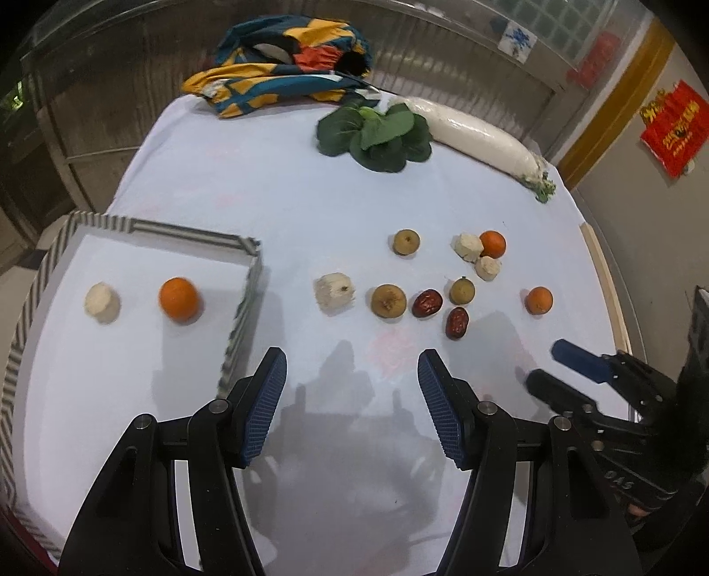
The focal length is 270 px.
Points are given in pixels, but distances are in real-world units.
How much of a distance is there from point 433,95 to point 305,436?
65.9 centimetres

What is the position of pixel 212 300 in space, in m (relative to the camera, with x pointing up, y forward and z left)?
(-0.009, 0.195, 0.108)

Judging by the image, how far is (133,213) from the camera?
213 millimetres

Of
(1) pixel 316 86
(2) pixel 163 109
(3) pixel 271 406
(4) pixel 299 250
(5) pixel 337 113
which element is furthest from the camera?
(2) pixel 163 109

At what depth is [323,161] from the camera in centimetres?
30.0

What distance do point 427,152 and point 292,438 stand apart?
0.378 metres

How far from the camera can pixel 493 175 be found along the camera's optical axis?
0.388 meters

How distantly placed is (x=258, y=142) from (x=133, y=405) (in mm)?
316

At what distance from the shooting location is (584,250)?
15.03 inches

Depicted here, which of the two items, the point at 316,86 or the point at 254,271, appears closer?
the point at 254,271

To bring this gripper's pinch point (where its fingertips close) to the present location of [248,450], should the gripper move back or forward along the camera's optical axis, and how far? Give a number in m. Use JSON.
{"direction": "back", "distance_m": 0.064}

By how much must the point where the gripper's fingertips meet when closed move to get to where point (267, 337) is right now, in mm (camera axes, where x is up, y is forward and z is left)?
(-1, 64, 62)

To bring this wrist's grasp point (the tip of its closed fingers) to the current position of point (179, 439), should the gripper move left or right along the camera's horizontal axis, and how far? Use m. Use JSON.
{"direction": "left", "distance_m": 0.052}

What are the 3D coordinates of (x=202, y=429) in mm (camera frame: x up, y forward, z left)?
(-41, 63, 43)

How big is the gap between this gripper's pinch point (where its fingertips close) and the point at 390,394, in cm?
8.4

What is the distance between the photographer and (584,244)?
1.281ft

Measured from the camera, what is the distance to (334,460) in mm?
163

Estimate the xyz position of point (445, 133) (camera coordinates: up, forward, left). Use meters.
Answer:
(0.246, 0.361, -0.148)

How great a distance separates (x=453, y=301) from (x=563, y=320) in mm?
189

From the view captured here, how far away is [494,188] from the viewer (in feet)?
1.209

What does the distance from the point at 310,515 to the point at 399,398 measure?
0.112 m

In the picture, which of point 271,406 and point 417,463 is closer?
point 271,406

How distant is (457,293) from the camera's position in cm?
23.5

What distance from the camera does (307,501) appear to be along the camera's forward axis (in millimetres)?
144

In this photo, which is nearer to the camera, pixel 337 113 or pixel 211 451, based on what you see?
pixel 211 451

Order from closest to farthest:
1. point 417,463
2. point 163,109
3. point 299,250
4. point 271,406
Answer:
point 271,406 < point 417,463 < point 299,250 < point 163,109
